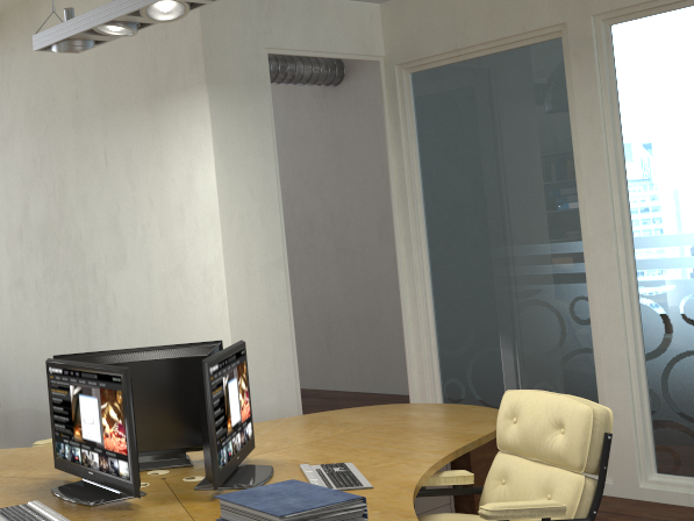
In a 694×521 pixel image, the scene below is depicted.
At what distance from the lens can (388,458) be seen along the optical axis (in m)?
4.72

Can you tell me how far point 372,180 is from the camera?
38.2 ft

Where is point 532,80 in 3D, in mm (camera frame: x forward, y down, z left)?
(7126, -1171, -1170)

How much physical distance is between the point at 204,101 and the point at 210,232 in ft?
2.70

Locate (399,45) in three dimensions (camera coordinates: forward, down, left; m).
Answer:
(7.67, -1.55, -0.36)

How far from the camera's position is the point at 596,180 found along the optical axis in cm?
682

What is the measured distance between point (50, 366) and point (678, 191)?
3.92 metres

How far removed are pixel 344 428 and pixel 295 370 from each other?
55.5 inches

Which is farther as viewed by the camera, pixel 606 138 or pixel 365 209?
pixel 365 209

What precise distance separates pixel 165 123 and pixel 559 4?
2.57 m

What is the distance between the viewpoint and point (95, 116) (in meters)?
7.19

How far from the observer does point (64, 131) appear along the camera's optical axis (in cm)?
746

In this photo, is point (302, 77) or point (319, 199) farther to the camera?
point (319, 199)

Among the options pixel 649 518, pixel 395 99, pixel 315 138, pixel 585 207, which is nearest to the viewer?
pixel 649 518

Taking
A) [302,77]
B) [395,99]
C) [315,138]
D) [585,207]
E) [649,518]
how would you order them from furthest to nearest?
[315,138]
[302,77]
[395,99]
[585,207]
[649,518]

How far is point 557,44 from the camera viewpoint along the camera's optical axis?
700 centimetres

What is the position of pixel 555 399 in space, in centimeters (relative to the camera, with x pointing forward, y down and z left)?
(447, 56, -81)

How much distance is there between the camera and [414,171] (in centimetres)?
773

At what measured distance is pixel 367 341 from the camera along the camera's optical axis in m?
11.9

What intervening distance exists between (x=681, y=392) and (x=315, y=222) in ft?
20.0

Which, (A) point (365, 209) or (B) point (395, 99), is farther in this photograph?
(A) point (365, 209)

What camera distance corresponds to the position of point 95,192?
725cm

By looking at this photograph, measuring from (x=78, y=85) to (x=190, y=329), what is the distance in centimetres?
206
